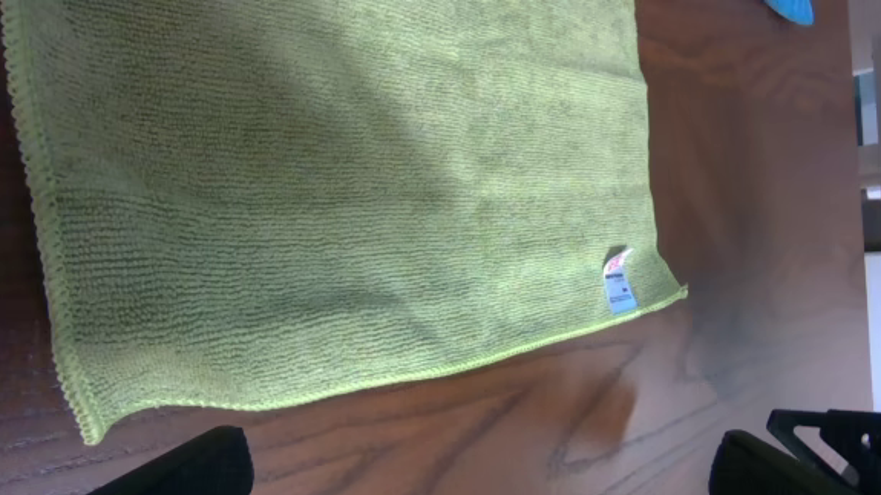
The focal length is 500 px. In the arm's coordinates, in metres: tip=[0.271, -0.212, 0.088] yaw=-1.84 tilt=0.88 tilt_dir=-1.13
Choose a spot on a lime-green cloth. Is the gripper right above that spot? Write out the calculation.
Lime-green cloth: pixel (340, 175)
Spot straight below the gripper: (295, 395)
Error right in the image ≈ 0.018 m
Error up in the image ≈ 0.074 m
Image right, in the arm's axes = (cos(yaw), sin(yaw)) = (cos(-1.84), sin(-1.84)) = (-0.266, -0.964)
Image up, in the arm's axes = (-sin(yaw), cos(yaw)) = (0.964, -0.266)
Move = error right × image right + error up × image up = 0.018 × (-0.266, -0.964) + 0.074 × (0.964, -0.266) = (0.067, -0.037) m
Target = tip + move = (0.271, -0.212) + (0.067, -0.037) = (0.338, -0.249) m
Distance to move = √(0.067² + (-0.037)²) = 0.077 m
Lined up (within 0.02 m)? 0.077 ≥ 0.02, so no
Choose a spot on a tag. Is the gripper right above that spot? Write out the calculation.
Tag: pixel (622, 304)
Spot straight below the gripper: (295, 395)
Error right in the image ≈ 0.191 m
Error up in the image ≈ 0.032 m
Image right, in the arm's axes = (cos(yaw), sin(yaw)) = (cos(-1.84), sin(-1.84)) = (-0.266, -0.964)
Image up, in the arm's axes = (-sin(yaw), cos(yaw)) = (0.964, -0.266)
Move = error right × image right + error up × image up = 0.191 × (-0.266, -0.964) + 0.032 × (0.964, -0.266) = (-0.020, -0.193) m
Target = tip + move = (0.271, -0.212) + (-0.020, -0.193) = (0.251, -0.405) m
Distance to move = √((-0.020)² + (-0.193)²) = 0.194 m
Lined up (within 0.02 m)? 0.194 ≥ 0.02, so no
